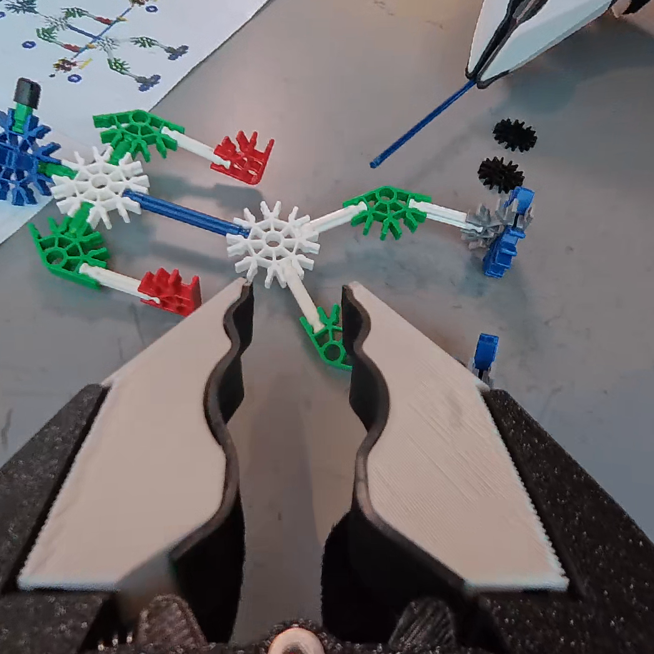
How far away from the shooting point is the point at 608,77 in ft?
1.07

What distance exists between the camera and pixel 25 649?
5.4 cm

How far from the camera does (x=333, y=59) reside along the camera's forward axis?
30.0 centimetres

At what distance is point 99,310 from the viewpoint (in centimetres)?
19.5

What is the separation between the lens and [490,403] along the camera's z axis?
0.307 feet

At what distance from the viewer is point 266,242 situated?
0.675 feet

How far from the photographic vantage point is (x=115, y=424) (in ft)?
0.28

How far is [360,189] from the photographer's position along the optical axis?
249 mm

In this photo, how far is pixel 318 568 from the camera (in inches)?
6.25

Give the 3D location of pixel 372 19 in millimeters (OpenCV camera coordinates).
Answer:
(27, -195, 328)
